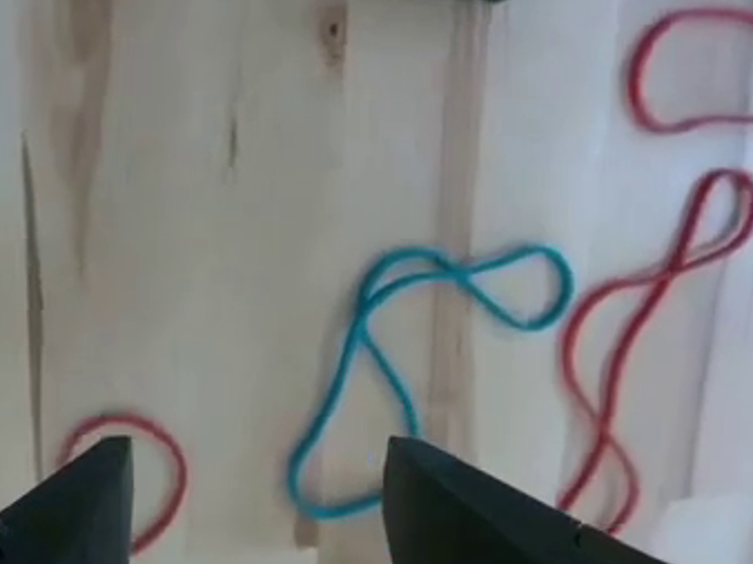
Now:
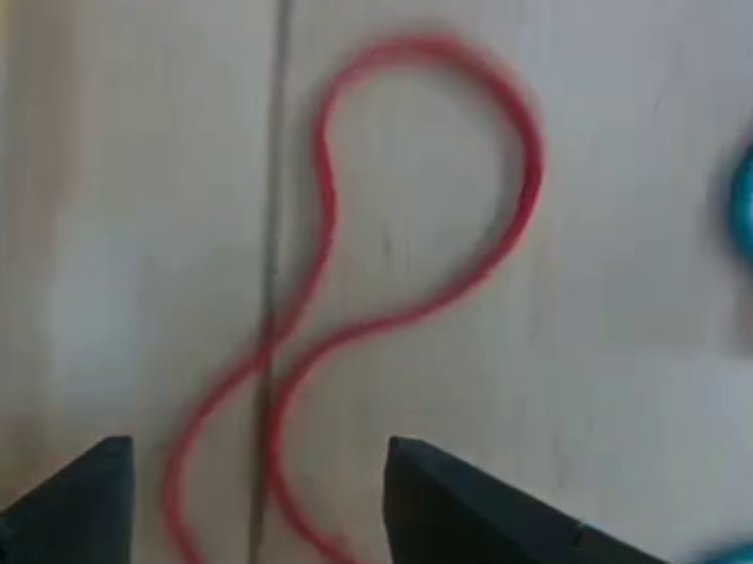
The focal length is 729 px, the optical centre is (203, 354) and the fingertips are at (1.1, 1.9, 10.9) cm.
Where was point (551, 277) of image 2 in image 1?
[197, 524]
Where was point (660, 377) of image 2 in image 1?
[256, 563]
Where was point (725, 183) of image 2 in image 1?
[285, 467]
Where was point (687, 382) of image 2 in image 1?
[269, 563]
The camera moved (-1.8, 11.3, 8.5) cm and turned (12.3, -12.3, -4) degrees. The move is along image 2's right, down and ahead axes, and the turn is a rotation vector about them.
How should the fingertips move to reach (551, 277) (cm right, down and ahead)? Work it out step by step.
In image 1: (197, 524)
Lens distortion: small
Corrected for the turn = (197, 524) rotated by (-12.3, 12.3, 4) degrees = (343, 712)
Shift in y = 712 - 277 = 435 px
Pixels from centre = 712 - 354 = 358 px
Depth = (focal length * move down - pixels from centre * move ahead) / shift = (729 * 11.3 - 358 * 8.5) / 435 = (8237.7 - 3043) / 435 = 5194.7 / 435 = 11.9 cm
Right of the camera = (x - centre x) * depth / focal length = (551 - 203) * 11.9 / 729 = 5.7 cm
Down from the camera = (y - centre y) * depth / focal length = (277 - 354) * 11.9 / 729 = -1.3 cm
From the fingertips = (right, down, depth) - fingertips = (5.7, -1.3, 11.9) - (1.1, 1.9, 10.9) = (4.6, -3.2, 1.0) cm
If I closed now, would that point be between the fingertips? no
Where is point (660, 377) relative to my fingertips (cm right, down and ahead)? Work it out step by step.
In image 1: (256, 563)
Lens distortion: small
Corrected for the turn = (256, 563) rotated by (-12.3, 12.3, 4) degrees = (409, 769)
Shift in y = 769 - 377 = 392 px
Pixels from centre = 769 - 354 = 415 px
Depth = (focal length * move down - pixels from centre * move ahead) / shift = (729 * 11.3 - 415 * 8.5) / 392 = (8237.7 - 3527.5) / 392 = 4710.2 / 392 = 12.0 cm
Right of the camera = (x - centre x) * depth / focal length = (660 - 203) * 12.0 / 729 = 7.5 cm
Down from the camera = (y - centre y) * depth / focal length = (377 - 354) * 12.0 / 729 = 0.4 cm
From the fingertips = (right, down, depth) - fingertips = (7.5, 0.4, 12.0) - (1.1, 1.9, 10.9) = (6.4, -1.5, 1.1) cm
If I closed now, would that point be between the fingertips? no
